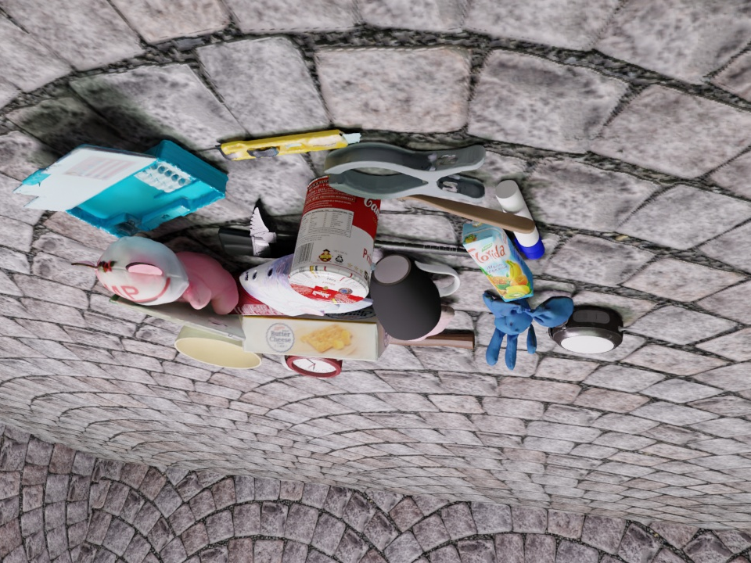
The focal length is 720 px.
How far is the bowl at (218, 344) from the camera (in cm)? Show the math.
Edge pixels: (175, 339), (260, 363)
Physical size ≈ 15.1 cm
Apparent size = sqrt((260 - 175)^2 + (363 - 339)^2) = 88 px
Distance from the camera = focal length * physical size / apparent size = 720 * 15.1 / 88 = 123.5 cm
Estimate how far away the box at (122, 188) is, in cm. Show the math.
Edge pixels: (14, 192), (228, 177)
Physical size ≈ 24.7 cm
Apparent size = sqrt((228 - 14)^2 + (192 - 177)^2) = 215 px
Distance from the camera = focal length * physical size / apparent size = 720 * 24.7 / 215 = 82.7 cm
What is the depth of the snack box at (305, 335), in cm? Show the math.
Edge pixels: (243, 338), (388, 339)
Physical size ≈ 21.6 cm
Apparent size = sqrt((388 - 243)^2 + (339 - 338)^2) = 145 px
Distance from the camera = focal length * physical size / apparent size = 720 * 21.6 / 145 = 107.3 cm
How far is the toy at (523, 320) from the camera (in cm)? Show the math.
Edge pixels: (484, 302), (573, 302)
Physical size ≈ 12.1 cm
Apparent size = 573 - 484 = 89 px
Distance from the camera = focal length * physical size / apparent size = 720 * 12.1 / 89 = 97.9 cm
